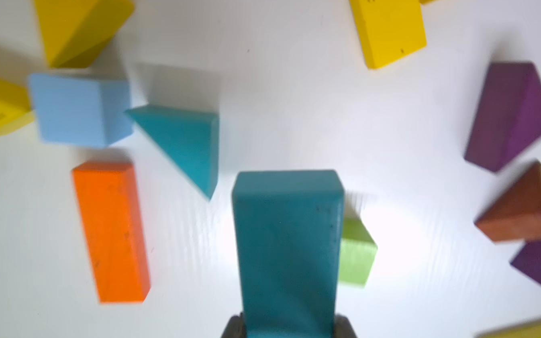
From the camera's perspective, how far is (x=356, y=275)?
0.542ft

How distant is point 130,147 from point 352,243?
0.470 ft

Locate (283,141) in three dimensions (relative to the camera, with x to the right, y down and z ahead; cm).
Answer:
(0.9, -1.6, 16.8)

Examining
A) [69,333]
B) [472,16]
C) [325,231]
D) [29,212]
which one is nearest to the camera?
[325,231]

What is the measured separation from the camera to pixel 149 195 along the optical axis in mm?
178

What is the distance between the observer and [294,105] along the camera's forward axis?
0.528ft

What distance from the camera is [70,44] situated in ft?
0.419

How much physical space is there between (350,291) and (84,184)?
0.193 m

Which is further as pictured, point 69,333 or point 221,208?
point 69,333

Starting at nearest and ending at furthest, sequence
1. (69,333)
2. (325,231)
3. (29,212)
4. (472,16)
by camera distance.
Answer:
(325,231) → (472,16) → (29,212) → (69,333)

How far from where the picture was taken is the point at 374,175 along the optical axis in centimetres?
17.6

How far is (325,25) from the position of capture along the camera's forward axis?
149 mm

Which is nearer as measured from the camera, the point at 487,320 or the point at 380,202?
the point at 380,202

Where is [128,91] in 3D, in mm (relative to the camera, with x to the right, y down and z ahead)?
(-77, -40, 156)

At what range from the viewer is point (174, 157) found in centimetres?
14.0

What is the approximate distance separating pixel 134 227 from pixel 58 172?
0.054m

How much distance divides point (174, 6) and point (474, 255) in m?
0.258

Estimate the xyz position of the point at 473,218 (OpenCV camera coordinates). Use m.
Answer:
(0.151, 0.034, 0.188)

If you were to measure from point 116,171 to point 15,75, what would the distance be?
0.069 metres

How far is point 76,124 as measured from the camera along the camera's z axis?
134mm

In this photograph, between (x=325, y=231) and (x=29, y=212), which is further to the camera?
(x=29, y=212)

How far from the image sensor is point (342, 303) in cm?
20.9

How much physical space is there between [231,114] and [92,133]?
0.069 meters
